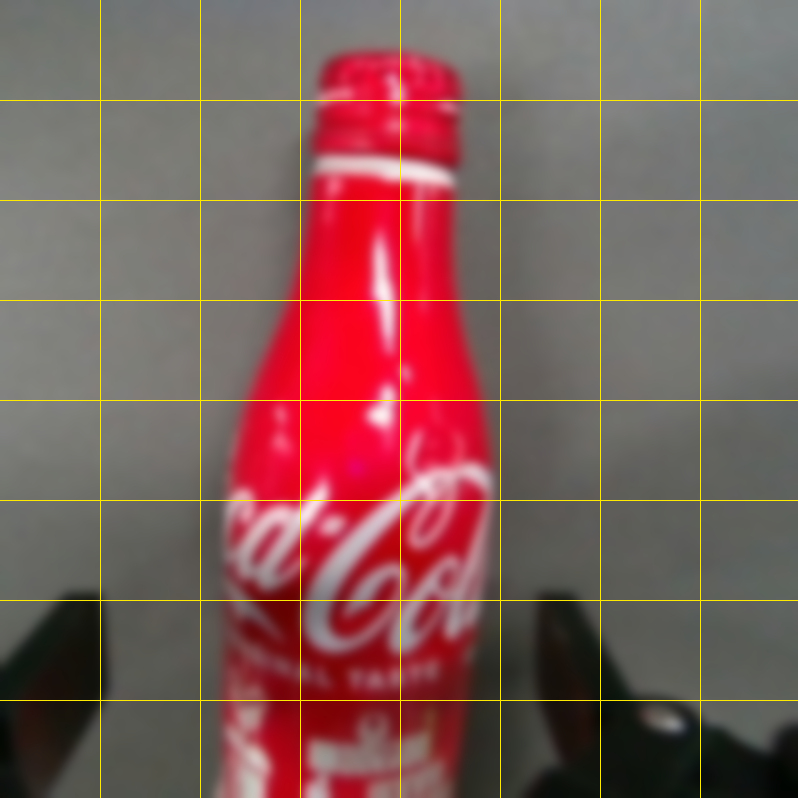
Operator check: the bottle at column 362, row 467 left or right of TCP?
right
